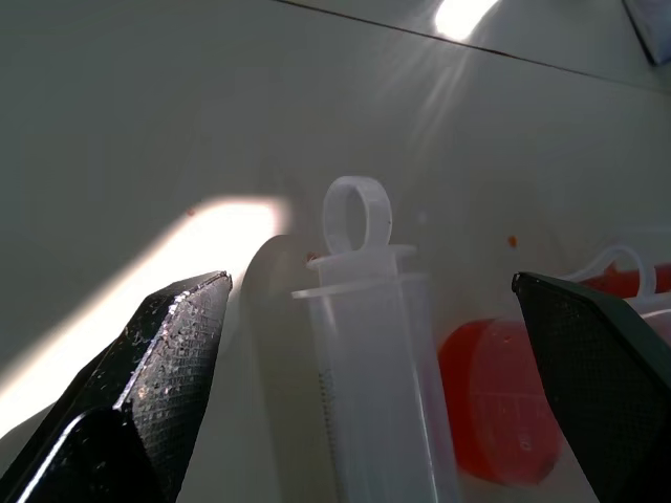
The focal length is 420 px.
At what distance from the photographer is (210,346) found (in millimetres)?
88

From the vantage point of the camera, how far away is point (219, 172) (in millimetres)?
136

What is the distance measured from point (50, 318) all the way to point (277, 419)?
65 mm

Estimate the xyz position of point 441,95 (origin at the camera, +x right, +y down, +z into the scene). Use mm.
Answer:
(58, -88, 227)

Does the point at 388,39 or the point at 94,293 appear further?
the point at 388,39

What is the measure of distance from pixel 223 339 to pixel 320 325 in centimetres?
3.0

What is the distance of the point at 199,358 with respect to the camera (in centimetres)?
8.1

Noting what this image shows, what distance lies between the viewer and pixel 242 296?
128mm

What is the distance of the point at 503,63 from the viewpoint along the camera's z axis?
27.8cm

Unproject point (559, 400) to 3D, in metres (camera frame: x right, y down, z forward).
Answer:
(0.045, 0.030, 0.083)

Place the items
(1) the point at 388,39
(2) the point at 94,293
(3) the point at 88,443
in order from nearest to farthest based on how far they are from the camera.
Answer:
(3) the point at 88,443, (2) the point at 94,293, (1) the point at 388,39

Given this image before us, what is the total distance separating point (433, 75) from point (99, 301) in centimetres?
20.2

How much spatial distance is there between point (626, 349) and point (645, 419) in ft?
0.03

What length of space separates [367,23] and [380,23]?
0.01 meters

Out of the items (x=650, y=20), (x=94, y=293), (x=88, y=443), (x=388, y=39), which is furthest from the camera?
(x=650, y=20)

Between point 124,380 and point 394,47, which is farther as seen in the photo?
point 394,47

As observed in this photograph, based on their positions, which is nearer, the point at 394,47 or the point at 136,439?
the point at 136,439

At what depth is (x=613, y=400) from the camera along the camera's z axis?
0.219 feet

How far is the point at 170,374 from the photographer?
69 mm

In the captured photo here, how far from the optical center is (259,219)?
139mm

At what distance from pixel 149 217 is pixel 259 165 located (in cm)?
4.2

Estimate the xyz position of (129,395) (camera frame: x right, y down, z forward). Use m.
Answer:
(-0.030, 0.020, 0.058)

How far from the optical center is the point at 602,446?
70mm
